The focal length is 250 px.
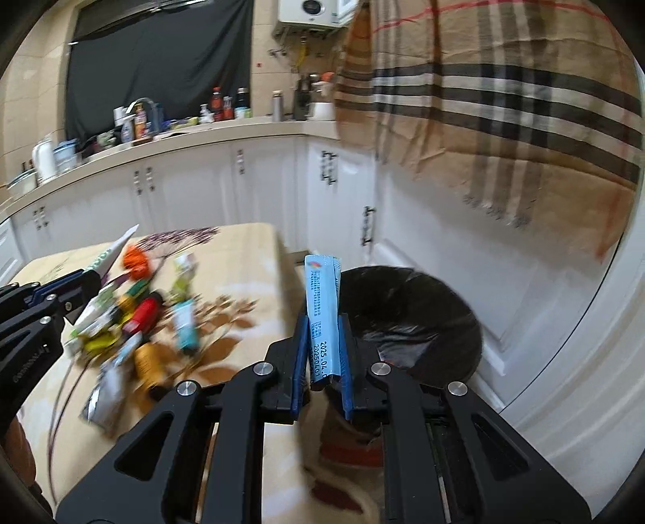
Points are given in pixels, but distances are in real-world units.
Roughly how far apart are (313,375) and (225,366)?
12.0cm

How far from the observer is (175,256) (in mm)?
329

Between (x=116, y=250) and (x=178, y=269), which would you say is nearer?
(x=116, y=250)

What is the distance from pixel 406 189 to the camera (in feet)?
1.667

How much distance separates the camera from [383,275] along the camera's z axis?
1.449 feet

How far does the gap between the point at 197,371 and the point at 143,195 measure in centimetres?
110.0

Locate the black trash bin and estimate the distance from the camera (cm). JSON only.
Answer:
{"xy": [423, 298], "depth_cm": 41.9}

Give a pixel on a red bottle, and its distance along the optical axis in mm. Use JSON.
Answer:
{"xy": [145, 315], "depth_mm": 201}

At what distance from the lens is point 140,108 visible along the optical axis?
1046mm

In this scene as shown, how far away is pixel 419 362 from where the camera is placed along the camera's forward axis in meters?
0.368

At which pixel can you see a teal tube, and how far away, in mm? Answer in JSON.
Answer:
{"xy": [186, 319], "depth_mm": 207}

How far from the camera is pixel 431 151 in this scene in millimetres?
335

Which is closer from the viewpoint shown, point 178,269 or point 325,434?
point 178,269

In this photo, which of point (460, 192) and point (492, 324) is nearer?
point (460, 192)

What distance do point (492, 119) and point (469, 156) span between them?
2.67 inches

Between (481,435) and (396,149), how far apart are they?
18.14 inches

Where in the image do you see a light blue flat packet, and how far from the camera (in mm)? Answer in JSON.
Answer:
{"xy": [323, 298], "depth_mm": 128}

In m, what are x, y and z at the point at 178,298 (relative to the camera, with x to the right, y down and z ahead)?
(-0.162, 0.043, 0.241)

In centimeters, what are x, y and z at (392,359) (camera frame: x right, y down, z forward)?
(11.9, 17.1, 39.2)

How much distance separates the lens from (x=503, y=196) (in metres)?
0.248

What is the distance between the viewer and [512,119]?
0.640ft
